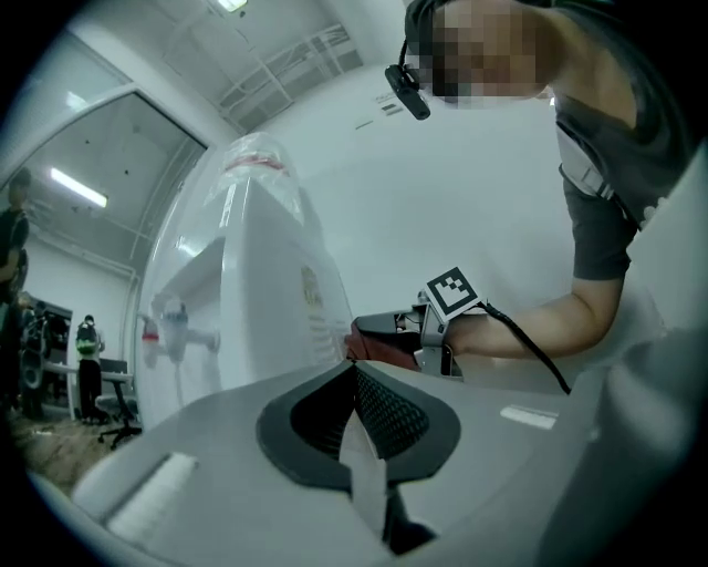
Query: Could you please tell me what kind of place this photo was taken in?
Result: An indoor office or workshop
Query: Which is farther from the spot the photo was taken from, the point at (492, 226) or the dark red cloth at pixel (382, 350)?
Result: the point at (492, 226)
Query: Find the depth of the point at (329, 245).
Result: 0.456 meters
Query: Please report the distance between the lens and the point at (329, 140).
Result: 0.639 meters
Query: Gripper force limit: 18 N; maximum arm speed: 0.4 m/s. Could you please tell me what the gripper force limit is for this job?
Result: 18 N
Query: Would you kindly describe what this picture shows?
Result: A fisheye view from a gripper shows a white water dispenser beside a person with a blurred face, whose arm has a device with a black-and-white square marker, while other people stand in a room in the background.
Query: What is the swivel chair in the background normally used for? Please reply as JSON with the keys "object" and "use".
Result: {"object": "swivel chair", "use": "sitting on, usually at a desk"}
